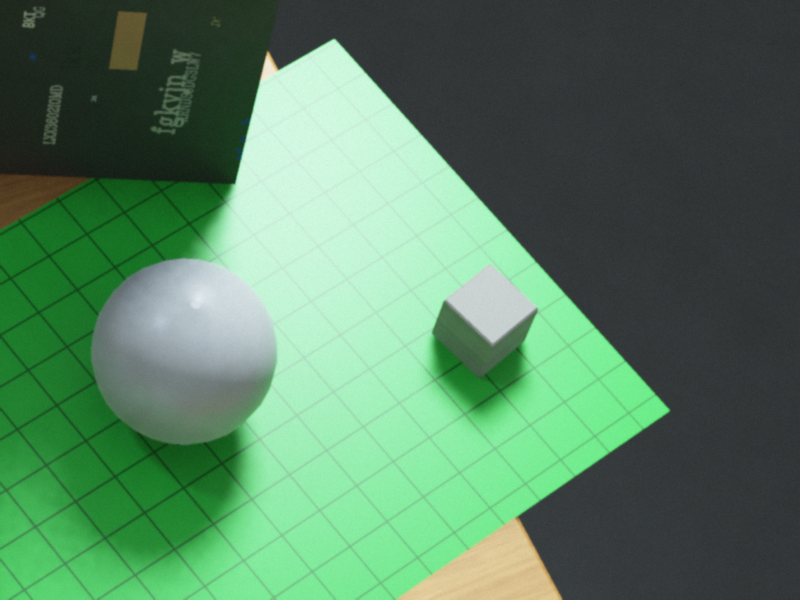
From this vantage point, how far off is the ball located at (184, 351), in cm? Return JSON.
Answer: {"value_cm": 101.9}
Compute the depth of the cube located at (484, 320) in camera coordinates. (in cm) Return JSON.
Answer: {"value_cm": 109.1}
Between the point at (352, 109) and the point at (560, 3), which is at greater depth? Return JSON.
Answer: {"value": "point at (560, 3)"}
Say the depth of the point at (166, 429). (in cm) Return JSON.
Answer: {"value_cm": 103.4}
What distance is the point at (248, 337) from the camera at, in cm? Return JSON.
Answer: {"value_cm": 103.0}
